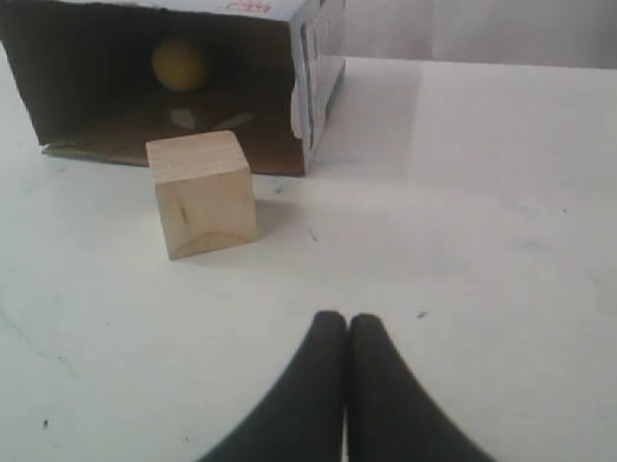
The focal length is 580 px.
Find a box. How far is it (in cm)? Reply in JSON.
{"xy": [80, 27], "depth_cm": 52.1}
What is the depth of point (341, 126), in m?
0.554
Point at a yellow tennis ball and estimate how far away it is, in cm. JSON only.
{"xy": [179, 63], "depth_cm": 59.8}
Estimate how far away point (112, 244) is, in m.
0.404
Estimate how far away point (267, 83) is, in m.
0.631
